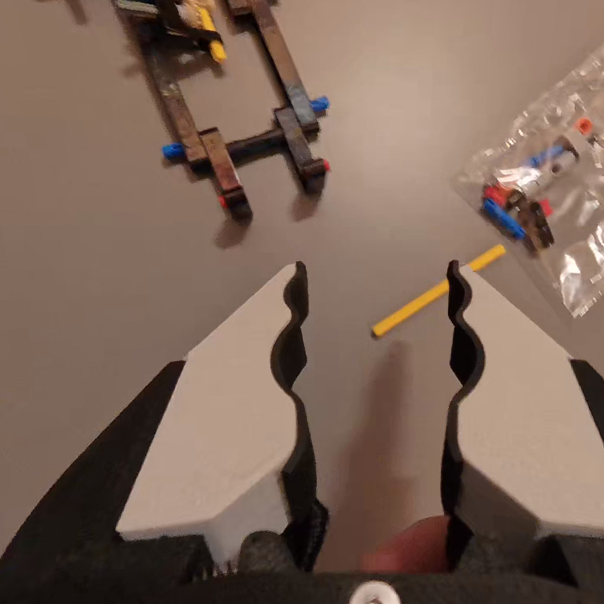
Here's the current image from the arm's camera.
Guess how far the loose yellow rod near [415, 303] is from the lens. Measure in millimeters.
186 millimetres.
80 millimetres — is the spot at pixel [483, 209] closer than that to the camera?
No.
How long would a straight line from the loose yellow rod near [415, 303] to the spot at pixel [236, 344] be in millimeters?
108 millimetres.
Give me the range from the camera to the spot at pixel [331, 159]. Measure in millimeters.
196 millimetres.
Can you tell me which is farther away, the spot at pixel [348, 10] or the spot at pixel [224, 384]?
The spot at pixel [348, 10].
